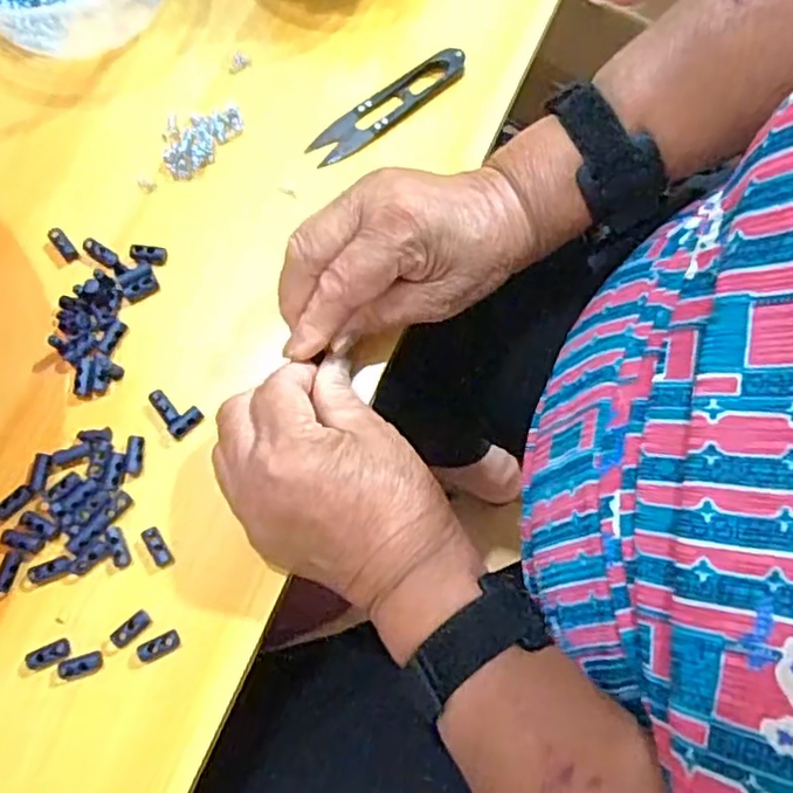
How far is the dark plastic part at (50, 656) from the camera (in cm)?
33.1
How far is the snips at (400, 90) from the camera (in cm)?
40.1
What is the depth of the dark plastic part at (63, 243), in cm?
38.3
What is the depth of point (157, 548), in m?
0.341
